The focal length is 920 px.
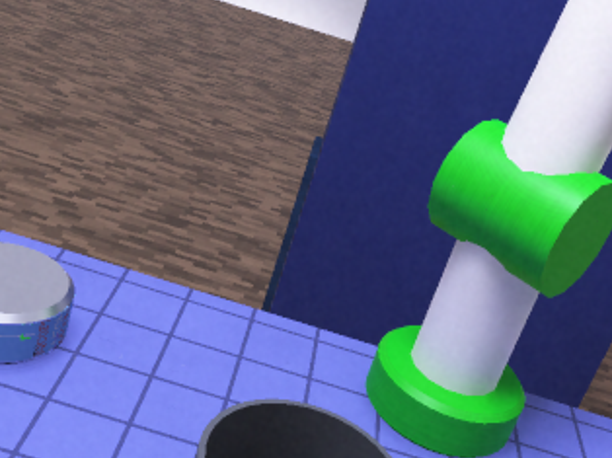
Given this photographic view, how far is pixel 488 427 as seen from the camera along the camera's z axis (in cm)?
55.7

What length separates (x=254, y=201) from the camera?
8.730ft

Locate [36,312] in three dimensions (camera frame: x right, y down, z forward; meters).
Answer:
(-0.152, 0.047, 0.517)

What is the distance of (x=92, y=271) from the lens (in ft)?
2.084

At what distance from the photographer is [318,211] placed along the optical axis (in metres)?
1.472

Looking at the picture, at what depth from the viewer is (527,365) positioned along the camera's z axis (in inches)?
60.98

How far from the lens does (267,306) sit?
5.612 feet

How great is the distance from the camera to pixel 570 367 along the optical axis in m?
1.542

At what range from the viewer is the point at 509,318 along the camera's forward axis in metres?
0.546

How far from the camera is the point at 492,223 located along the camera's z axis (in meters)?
0.516
